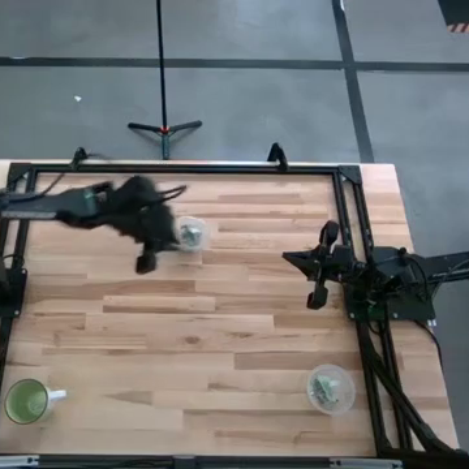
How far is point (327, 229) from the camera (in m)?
0.884
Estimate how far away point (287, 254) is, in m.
0.894
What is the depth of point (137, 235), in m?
0.869
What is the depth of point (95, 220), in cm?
77.9
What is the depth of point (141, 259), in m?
0.864
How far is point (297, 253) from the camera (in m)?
0.890
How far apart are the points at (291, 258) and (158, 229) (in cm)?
29.3
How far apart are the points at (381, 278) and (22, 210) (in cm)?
67.8
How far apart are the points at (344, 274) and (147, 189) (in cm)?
41.5
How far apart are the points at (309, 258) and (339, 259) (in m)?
0.091
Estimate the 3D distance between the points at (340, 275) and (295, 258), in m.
0.108
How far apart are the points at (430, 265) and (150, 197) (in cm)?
59.9
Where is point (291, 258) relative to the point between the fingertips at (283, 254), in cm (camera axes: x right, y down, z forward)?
1.4, 0.8, -1.2
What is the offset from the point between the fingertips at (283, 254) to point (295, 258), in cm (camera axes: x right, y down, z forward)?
2.2, 0.8, -1.4
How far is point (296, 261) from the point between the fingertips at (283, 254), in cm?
3.1
